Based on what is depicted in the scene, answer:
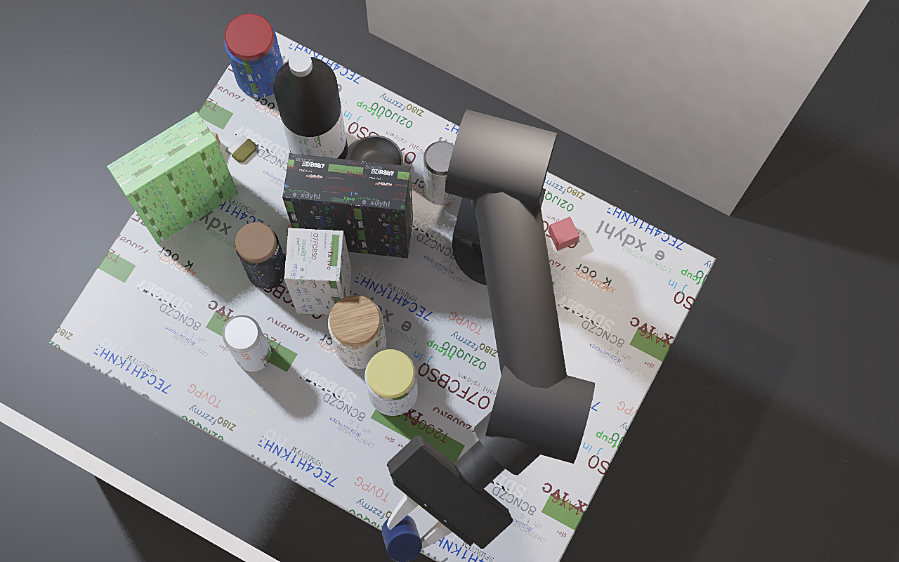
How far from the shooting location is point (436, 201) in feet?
6.745

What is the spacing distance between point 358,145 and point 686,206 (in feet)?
2.916

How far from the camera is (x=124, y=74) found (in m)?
2.781

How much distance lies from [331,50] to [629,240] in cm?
99.2

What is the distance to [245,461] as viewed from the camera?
8.425 feet

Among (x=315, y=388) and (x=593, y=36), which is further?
(x=593, y=36)

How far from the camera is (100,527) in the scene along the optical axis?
2.531m

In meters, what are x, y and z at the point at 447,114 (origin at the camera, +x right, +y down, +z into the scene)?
(-0.005, -0.336, 2.764)

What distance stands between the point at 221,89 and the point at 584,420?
89.5cm

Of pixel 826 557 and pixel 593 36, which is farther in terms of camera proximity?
pixel 826 557

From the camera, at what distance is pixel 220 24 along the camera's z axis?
2814 millimetres

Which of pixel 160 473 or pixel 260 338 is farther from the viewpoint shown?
pixel 160 473

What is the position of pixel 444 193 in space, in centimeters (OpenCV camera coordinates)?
(-0.8, -12.9, 201.8)

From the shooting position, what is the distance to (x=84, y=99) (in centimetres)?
276.5

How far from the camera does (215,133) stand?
2058 mm

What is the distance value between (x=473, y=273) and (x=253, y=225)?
331 millimetres

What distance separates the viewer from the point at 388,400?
1.867m
